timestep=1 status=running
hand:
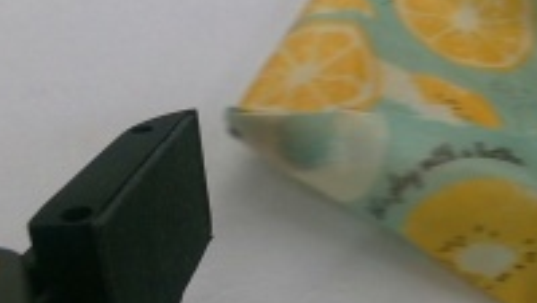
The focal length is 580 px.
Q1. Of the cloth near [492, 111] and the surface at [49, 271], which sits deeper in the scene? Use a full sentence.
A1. Of the cloth near [492, 111] and the surface at [49, 271], the one farther from the camera is the cloth near [492, 111].

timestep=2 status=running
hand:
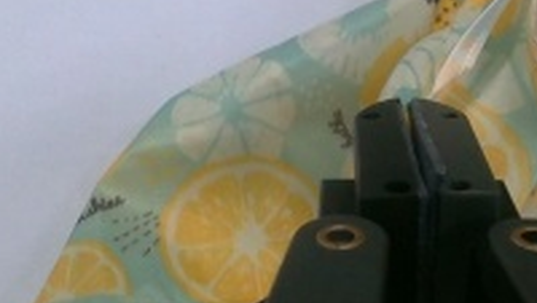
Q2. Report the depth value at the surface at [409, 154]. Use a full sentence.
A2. The estimated depth of the surface at [409, 154] from the camera is 96 mm.

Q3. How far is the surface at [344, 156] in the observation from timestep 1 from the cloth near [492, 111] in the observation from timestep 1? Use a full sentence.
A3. The segment joining the surface at [344, 156] in the observation from timestep 1 and the cloth near [492, 111] in the observation from timestep 1 has a length of 50 mm.

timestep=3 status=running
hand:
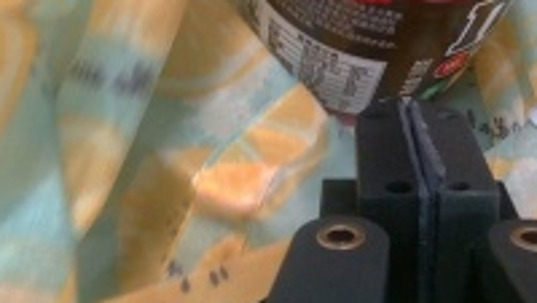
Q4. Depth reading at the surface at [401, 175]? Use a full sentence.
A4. From the lens, the surface at [401, 175] is about 86 mm away.

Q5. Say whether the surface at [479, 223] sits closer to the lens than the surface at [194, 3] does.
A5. yep

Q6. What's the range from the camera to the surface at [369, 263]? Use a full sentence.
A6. The range from the camera to the surface at [369, 263] is 70 mm.

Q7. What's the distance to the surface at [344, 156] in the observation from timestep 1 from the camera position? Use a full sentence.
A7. The camera is separated from the surface at [344, 156] in the observation from timestep 1 by 160 mm.

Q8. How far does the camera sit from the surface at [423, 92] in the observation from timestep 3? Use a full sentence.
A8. Seen from the camera, the surface at [423, 92] in the observation from timestep 3 lies at a depth of 132 mm.

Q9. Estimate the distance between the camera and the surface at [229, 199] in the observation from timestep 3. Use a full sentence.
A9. Seen from the camera, the surface at [229, 199] in the observation from timestep 3 lies at a depth of 118 mm.

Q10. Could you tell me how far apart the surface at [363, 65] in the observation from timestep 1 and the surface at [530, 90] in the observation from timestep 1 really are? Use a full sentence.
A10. A string stretched from the surface at [363, 65] in the observation from timestep 1 to the surface at [530, 90] in the observation from timestep 1 would measure 60 mm.

